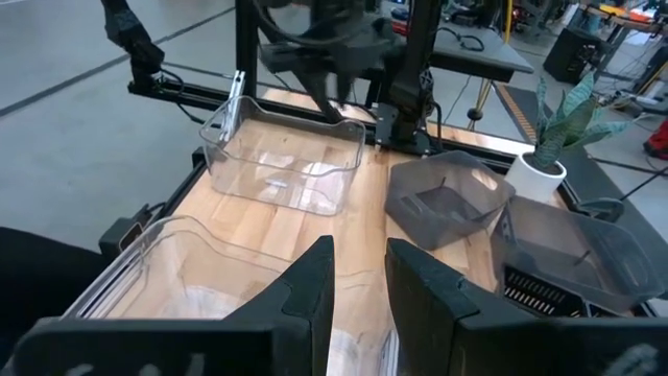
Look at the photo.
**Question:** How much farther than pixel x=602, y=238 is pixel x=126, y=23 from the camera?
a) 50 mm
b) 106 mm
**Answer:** b

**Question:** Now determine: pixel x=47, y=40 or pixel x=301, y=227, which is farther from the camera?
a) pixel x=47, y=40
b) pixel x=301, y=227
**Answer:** a

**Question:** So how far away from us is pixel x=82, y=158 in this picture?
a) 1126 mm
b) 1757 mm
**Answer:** b

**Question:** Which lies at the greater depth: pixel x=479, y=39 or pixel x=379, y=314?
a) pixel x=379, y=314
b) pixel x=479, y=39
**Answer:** b

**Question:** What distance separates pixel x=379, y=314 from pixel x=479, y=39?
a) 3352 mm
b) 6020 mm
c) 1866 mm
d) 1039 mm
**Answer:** d

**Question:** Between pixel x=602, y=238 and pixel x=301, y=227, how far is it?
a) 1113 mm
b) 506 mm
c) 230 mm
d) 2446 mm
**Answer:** b

